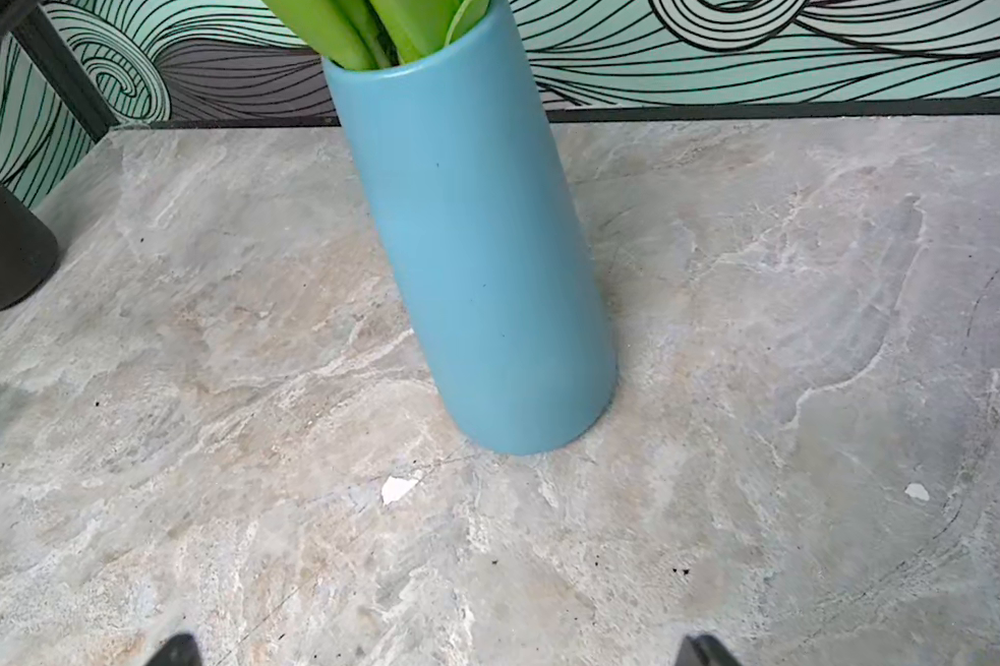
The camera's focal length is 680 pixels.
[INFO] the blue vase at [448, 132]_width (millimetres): 82
